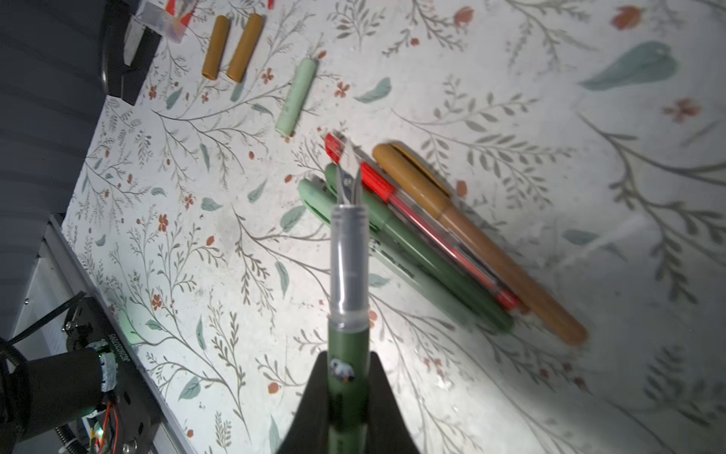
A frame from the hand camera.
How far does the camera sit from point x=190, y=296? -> 0.241 m
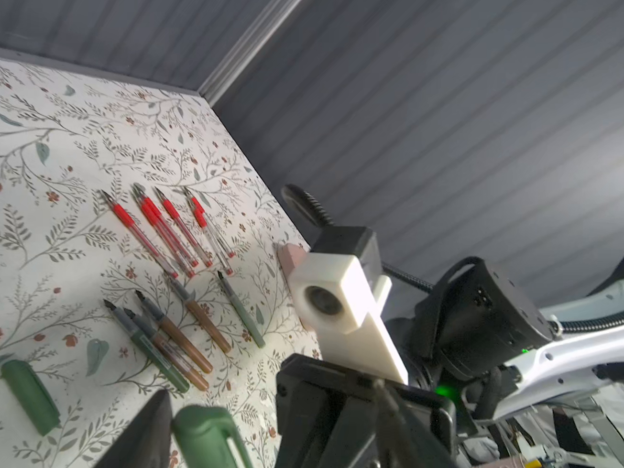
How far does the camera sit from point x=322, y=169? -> 0.814 m
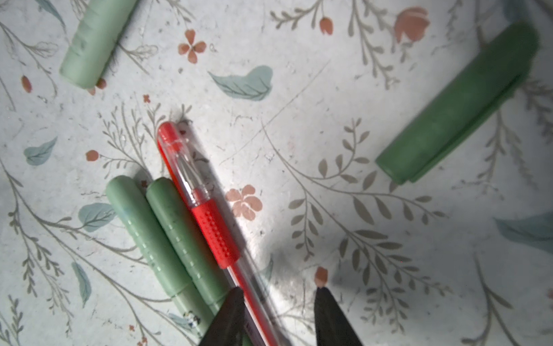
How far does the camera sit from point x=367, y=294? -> 0.100 m
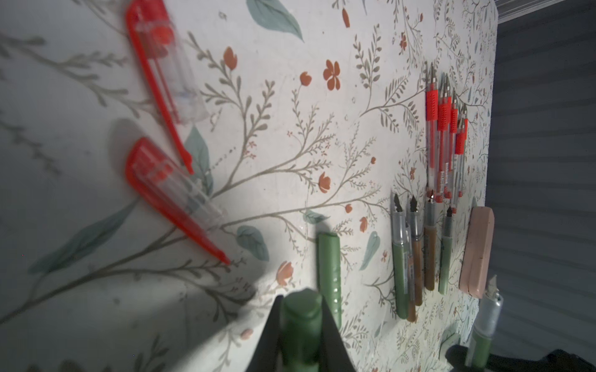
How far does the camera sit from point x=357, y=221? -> 0.155 m
